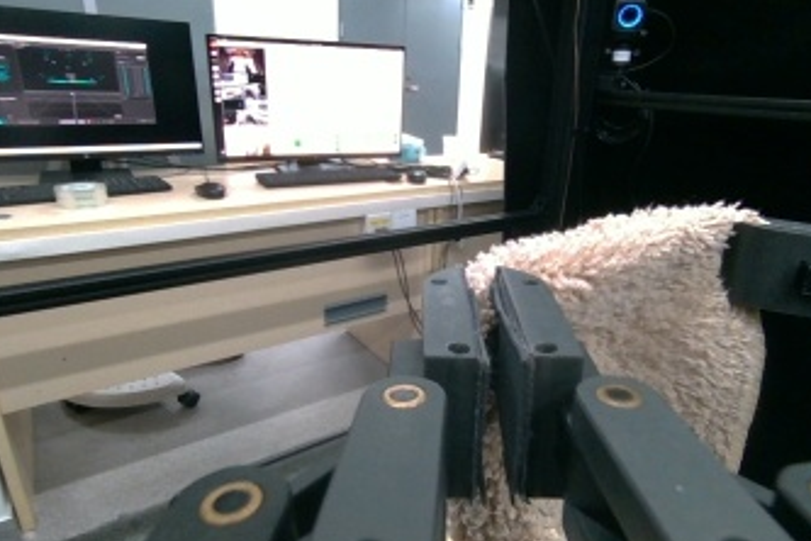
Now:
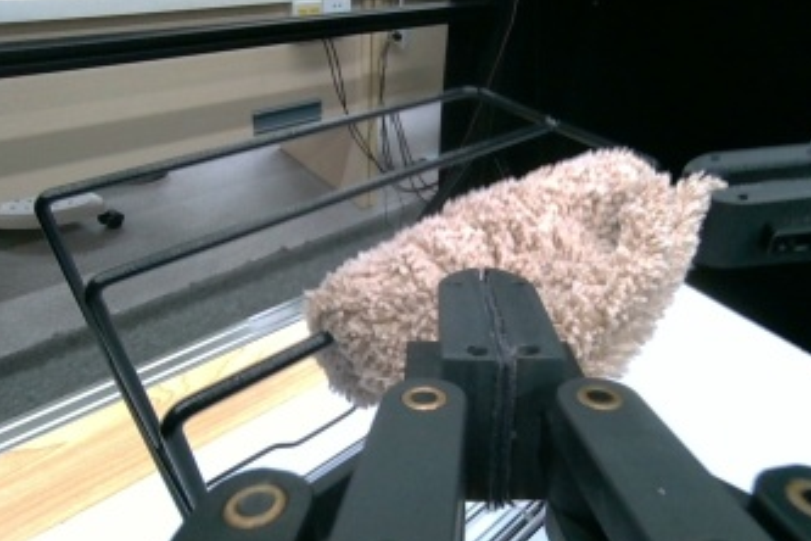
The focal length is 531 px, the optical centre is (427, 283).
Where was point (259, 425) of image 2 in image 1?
out of view
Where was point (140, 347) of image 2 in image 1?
hidden
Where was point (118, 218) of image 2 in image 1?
[195, 398]
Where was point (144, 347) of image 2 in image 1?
hidden
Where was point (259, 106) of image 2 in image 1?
[331, 300]
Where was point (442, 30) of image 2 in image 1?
[497, 234]
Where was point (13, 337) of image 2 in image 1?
[83, 517]
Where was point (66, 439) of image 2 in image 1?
out of view
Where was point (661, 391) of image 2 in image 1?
out of view
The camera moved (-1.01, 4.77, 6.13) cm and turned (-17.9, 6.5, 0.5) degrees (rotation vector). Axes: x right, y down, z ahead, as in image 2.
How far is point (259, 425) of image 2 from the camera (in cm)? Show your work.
In image 1: out of view, so can't triangulate
Depth ≈ 41.2 cm
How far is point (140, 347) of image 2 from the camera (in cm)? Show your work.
In image 1: hidden, so can't triangulate
Depth ≈ 126.3 cm
